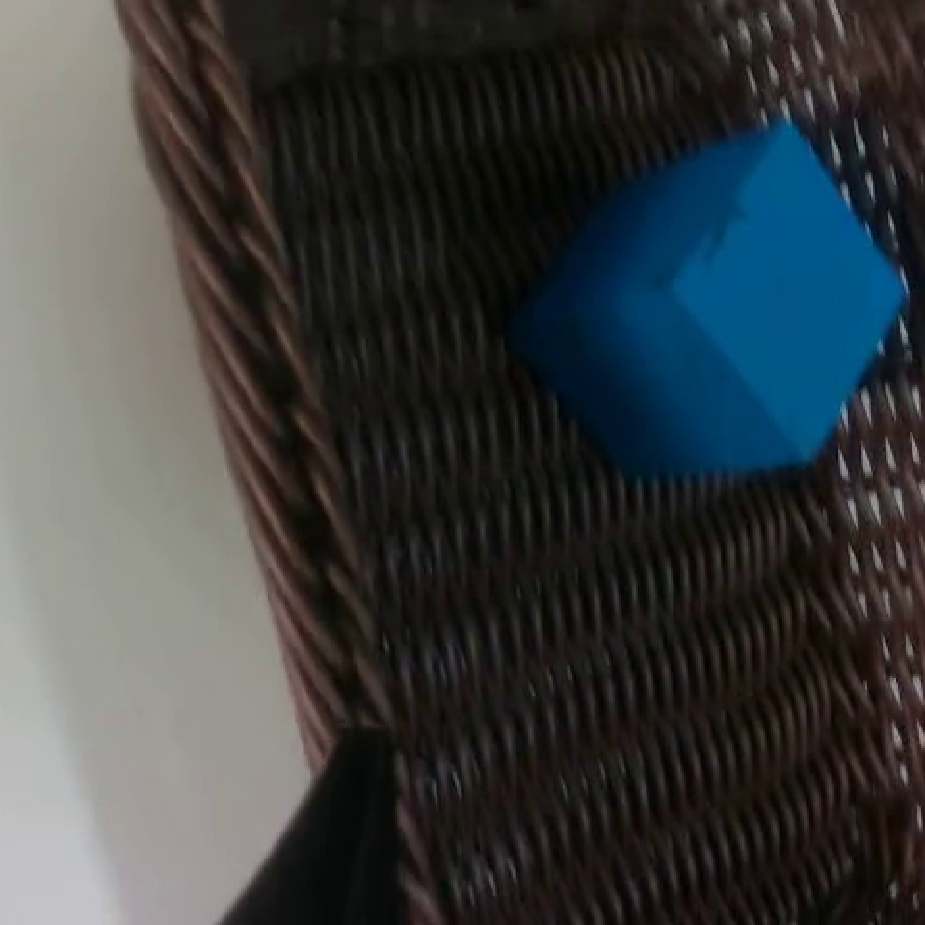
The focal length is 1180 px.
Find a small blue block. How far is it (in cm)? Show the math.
Pixel: (712, 318)
Edges: (594, 434), (847, 208)
Span in the image = √((847 − 594)² + (434 − 208)²) = 339 px
Real span ≈ 6.8 cm
Depth = focal length × real span / span in the image = 1180 × 6.8 / 339 = 23.7 cm
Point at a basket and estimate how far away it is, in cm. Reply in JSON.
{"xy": [665, 702], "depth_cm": 27.8}
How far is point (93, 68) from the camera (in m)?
0.241
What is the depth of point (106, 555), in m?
0.235
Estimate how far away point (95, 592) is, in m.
0.233
